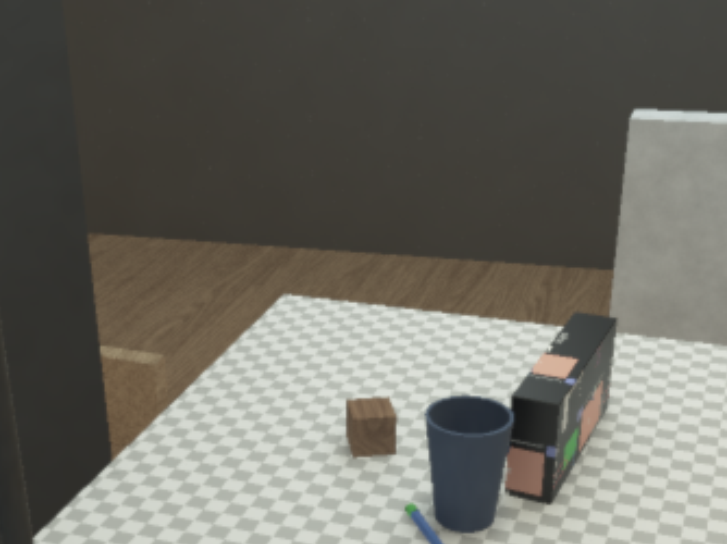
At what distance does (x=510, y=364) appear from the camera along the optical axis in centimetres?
117.6

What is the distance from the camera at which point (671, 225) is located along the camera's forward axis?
2192 millimetres

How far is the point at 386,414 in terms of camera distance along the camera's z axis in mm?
992

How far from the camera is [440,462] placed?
34.27 inches

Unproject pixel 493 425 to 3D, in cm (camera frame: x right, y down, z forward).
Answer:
(10.0, 12.0, 90.4)

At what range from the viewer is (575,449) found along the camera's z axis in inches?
38.62

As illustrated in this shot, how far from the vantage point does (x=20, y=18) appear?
1.25 metres

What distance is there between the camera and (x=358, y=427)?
987 millimetres

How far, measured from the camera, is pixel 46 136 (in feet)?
4.33

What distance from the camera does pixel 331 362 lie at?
1181 mm
